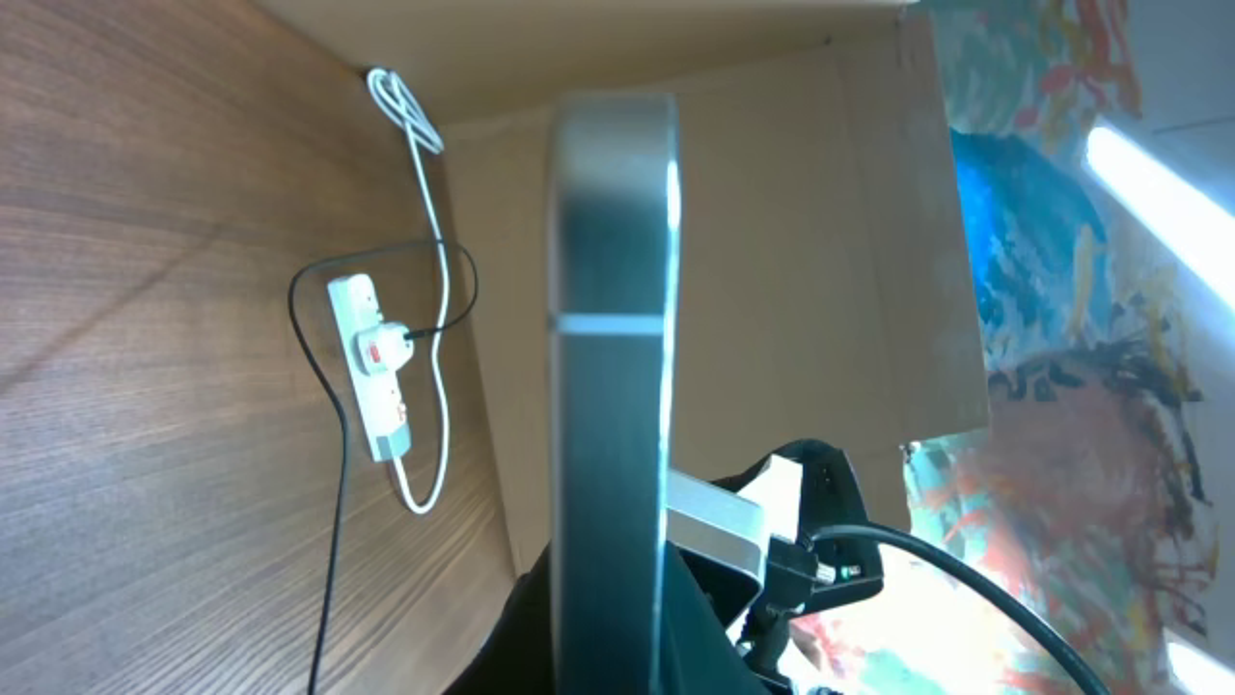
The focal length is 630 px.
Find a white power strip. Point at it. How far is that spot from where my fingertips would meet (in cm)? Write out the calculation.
Where the fingertips would meet: pixel (612, 570), depth ~ 9.5 cm
White power strip: pixel (354, 296), depth ~ 65.1 cm
Ahead = object depth - fingertip depth = 65.1 - 9.5 = 55.6 cm
Right of the fingertips ~ -27.5 cm
Down from the fingertips ~ -8.9 cm
Distance = sqrt(ahead**2 + right**2 + down**2) = sqrt(55.6**2 + (-27.5)**2 + (-8.9)**2) = 62.7 cm
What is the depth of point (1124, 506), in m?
2.219
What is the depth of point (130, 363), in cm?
40.9
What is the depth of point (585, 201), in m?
0.049
